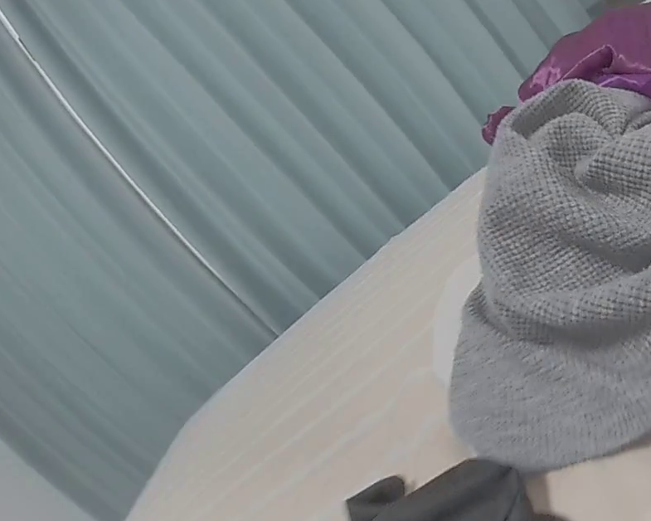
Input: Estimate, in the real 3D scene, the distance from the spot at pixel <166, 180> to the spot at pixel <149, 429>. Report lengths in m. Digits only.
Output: 1.07
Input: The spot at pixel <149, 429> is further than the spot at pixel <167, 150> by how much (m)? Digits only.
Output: 0.34
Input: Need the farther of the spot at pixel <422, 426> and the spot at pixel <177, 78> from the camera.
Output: spot at pixel <177, 78>
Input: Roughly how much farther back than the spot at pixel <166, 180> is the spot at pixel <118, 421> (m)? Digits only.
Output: 0.34
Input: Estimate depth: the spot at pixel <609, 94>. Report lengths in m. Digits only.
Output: 0.18
